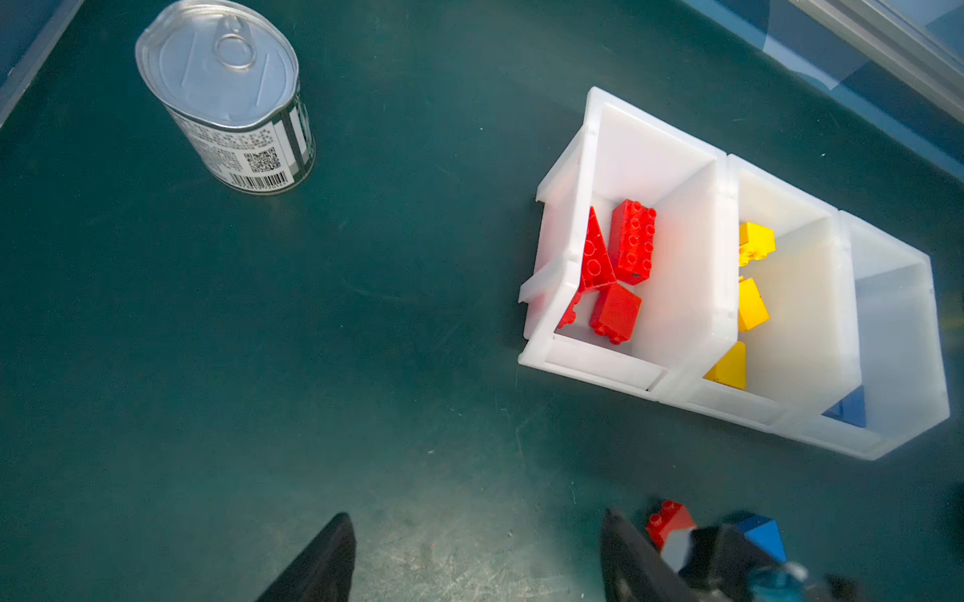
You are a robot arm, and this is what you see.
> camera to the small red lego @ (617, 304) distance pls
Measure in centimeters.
Depth: 27.9 cm.
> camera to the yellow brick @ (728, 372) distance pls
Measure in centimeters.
Depth: 27.7 cm.
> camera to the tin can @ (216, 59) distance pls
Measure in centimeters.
Depth: 18.3 cm.
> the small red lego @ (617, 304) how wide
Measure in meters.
0.036 m wide.
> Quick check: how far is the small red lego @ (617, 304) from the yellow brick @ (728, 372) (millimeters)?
Approximately 104 mm.
